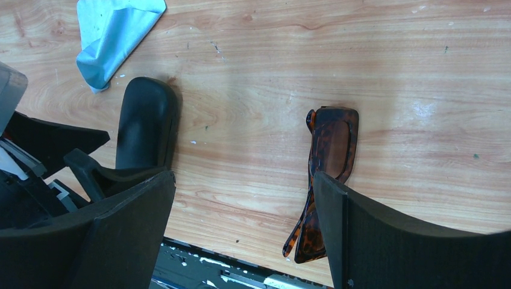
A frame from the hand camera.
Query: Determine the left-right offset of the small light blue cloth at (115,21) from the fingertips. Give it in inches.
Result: Left 5.8 in
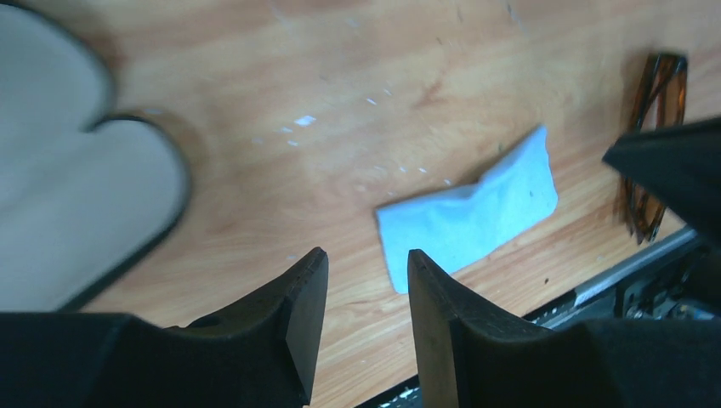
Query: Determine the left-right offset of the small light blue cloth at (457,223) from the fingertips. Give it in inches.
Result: Right 2.4 in
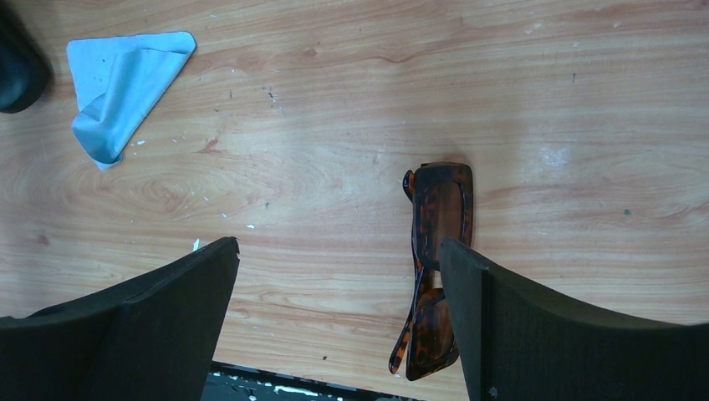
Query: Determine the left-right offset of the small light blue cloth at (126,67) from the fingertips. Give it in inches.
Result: Left 6.8 in
